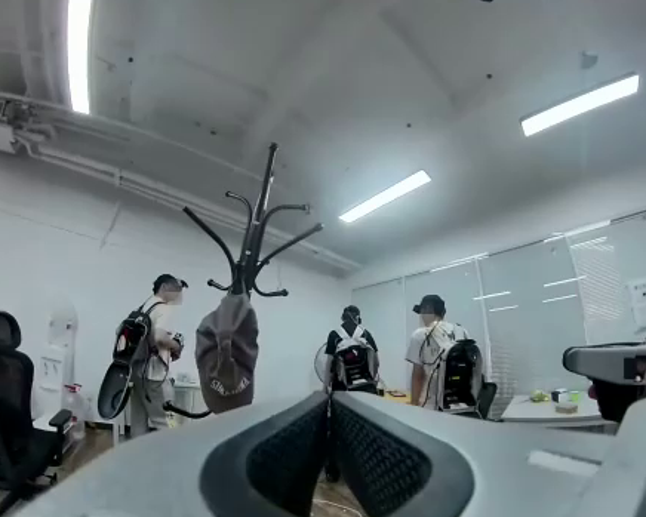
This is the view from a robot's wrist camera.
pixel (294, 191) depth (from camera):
4.06 m
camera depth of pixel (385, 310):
3.54 m
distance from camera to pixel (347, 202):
4.15 m
